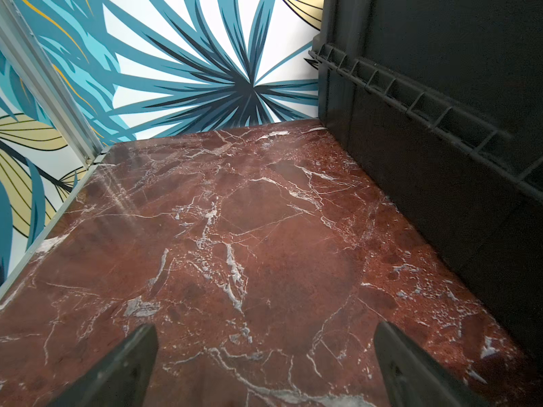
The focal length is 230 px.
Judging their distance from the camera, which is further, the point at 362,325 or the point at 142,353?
the point at 362,325

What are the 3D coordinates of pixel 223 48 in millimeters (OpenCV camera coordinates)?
(-75, -227, 353)

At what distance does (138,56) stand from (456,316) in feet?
1.58

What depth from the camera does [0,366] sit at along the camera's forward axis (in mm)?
170

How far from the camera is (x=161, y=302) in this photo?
0.20 metres

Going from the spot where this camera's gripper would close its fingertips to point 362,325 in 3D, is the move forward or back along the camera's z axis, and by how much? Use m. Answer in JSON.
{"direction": "forward", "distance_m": 0.078}

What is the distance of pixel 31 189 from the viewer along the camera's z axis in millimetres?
323

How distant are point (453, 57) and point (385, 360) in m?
0.17

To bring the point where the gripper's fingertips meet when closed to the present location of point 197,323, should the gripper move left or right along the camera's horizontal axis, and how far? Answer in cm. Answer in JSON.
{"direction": "left", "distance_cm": 5.7}

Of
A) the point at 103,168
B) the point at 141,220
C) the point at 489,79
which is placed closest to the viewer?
the point at 489,79

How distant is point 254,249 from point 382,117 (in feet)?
0.57

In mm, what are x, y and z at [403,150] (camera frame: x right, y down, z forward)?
(119, -46, 211)

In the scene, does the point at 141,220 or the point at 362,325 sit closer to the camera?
the point at 362,325

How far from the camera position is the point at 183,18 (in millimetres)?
324

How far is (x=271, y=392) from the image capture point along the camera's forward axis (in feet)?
0.49

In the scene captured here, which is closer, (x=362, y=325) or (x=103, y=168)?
(x=362, y=325)

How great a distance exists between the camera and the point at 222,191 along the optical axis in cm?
29.0

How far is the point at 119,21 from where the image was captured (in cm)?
31.7

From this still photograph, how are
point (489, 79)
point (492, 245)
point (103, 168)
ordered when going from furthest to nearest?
point (103, 168), point (492, 245), point (489, 79)

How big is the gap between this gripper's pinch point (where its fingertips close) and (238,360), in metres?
0.09

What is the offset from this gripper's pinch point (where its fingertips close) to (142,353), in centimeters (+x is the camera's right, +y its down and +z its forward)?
(-4.5, 0.2, -1.2)

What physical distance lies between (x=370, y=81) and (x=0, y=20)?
467 millimetres

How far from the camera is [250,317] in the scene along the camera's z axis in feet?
0.60

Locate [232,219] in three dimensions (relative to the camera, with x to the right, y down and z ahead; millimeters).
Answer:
(-45, 17, 256)

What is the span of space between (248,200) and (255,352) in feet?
0.50

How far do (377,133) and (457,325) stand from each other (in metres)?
0.17

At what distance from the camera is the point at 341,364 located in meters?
0.16
